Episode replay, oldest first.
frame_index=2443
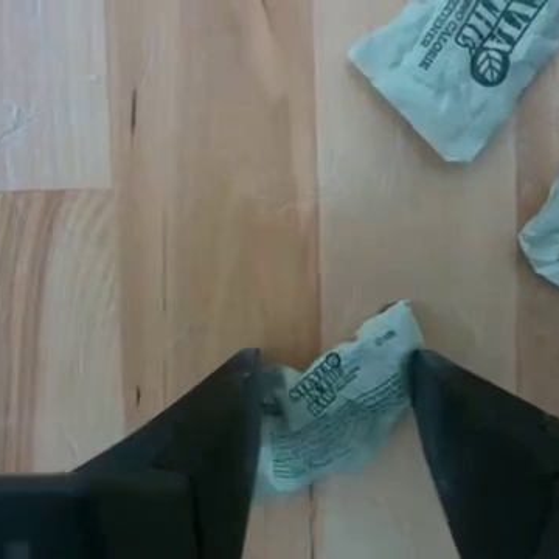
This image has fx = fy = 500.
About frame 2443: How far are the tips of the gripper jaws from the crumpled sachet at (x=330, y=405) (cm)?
0.8
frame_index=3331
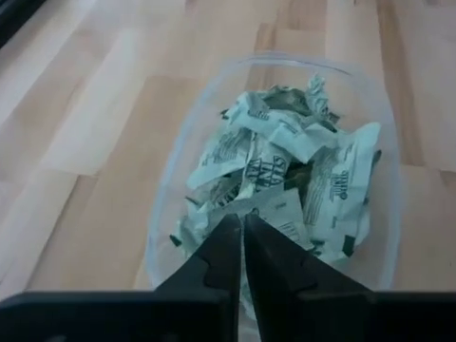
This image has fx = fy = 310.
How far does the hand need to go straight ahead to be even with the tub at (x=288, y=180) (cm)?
2.8
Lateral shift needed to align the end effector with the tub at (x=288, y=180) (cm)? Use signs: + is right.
2.2
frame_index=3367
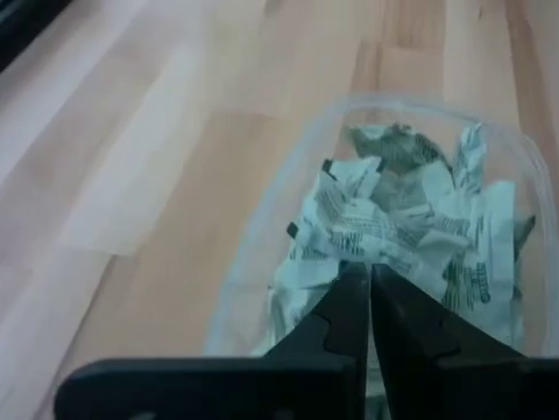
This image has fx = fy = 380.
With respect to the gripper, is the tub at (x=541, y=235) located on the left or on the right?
right
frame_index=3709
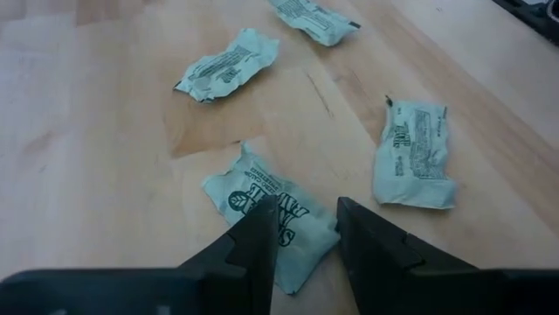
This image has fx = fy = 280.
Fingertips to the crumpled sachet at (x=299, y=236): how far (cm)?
1.1
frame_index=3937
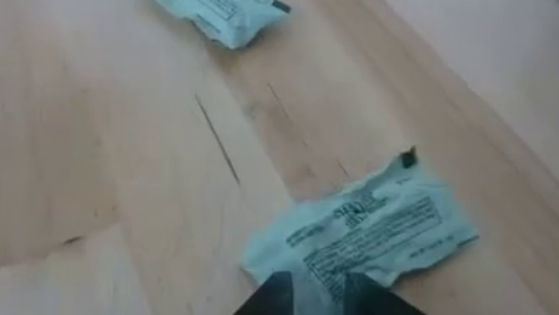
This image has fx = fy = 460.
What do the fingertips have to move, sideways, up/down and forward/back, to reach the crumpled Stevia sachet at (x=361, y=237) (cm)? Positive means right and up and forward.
[1.1, 0.9, 1.4]
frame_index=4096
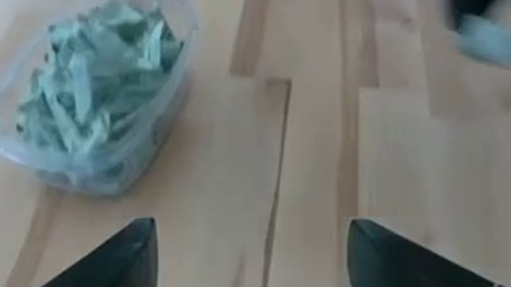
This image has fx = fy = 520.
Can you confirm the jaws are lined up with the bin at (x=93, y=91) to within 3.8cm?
no
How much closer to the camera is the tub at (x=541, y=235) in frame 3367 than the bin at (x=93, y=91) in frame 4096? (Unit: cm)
10.7
